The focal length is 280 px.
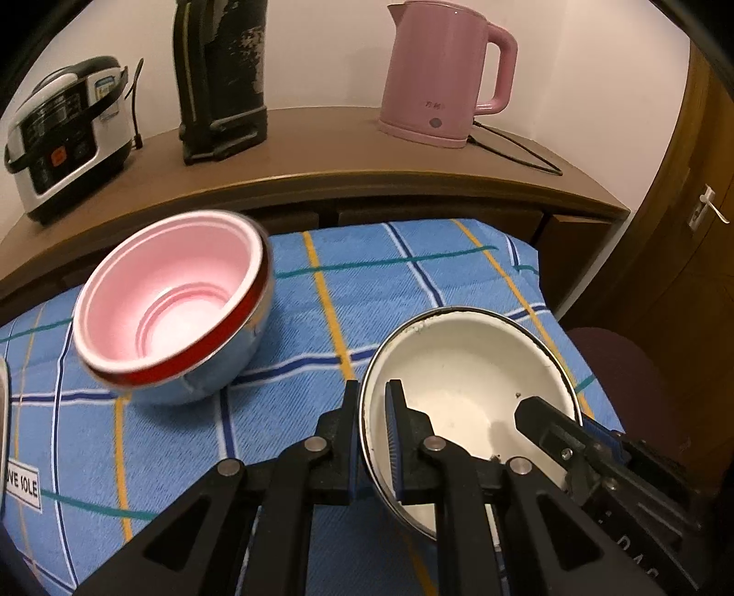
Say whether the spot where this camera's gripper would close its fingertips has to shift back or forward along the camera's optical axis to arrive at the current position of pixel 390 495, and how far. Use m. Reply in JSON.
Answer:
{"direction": "back", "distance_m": 0.048}

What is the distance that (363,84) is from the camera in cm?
46.0

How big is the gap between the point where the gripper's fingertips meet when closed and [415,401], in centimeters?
2.6

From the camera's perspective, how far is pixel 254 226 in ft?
0.47

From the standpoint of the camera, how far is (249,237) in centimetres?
13.5

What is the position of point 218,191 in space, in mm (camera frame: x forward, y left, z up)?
(204, 132, 109)

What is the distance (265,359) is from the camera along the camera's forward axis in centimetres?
16.1

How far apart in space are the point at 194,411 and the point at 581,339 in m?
0.54

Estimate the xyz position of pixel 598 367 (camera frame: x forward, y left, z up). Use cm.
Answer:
(35.7, -39.0, -8.8)

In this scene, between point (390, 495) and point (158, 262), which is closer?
point (390, 495)

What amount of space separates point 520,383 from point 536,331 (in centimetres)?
9.2

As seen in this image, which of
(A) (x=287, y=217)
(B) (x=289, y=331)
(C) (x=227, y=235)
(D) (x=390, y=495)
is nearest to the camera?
(D) (x=390, y=495)

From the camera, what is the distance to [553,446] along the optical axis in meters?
0.09

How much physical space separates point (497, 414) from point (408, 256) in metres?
0.15

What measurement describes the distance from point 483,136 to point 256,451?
61.2cm

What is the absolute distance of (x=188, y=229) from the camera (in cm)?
14.9

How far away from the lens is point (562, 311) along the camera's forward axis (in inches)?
28.02

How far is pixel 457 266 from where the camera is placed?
0.23 metres

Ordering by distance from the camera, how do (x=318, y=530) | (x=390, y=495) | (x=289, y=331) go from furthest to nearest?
1. (x=289, y=331)
2. (x=318, y=530)
3. (x=390, y=495)

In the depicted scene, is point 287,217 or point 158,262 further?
point 287,217

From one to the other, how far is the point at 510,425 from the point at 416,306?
4.16 inches

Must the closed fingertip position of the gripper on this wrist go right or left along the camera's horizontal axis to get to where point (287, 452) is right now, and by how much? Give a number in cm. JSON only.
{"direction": "left", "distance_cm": 2.4}

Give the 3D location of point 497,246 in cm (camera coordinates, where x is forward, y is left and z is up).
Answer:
(28.9, -14.5, 7.8)

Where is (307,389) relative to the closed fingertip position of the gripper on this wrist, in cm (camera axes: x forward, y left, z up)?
(2.2, 3.5, -0.7)

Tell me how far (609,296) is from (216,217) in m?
0.82

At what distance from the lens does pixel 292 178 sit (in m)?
0.22

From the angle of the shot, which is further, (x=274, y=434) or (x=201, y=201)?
(x=201, y=201)
